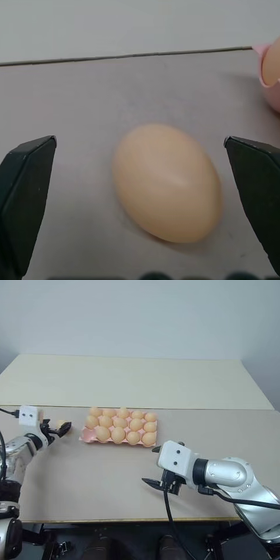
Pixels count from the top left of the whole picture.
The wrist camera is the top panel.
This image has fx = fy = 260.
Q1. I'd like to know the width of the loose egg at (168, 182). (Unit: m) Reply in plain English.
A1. Maybe 0.037 meters.

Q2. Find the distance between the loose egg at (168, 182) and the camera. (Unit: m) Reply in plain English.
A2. It's about 0.088 meters away.

